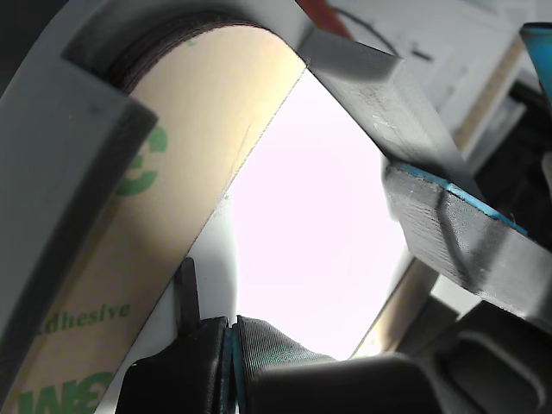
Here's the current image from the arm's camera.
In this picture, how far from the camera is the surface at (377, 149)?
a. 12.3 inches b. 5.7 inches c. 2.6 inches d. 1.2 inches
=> b
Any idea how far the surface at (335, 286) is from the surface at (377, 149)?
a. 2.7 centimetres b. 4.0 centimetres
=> b
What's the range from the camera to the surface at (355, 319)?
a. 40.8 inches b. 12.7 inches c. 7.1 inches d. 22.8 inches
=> c
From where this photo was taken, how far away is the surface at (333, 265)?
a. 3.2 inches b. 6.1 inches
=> b
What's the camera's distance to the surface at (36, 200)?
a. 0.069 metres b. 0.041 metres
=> a
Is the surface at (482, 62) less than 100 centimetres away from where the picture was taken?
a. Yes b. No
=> b
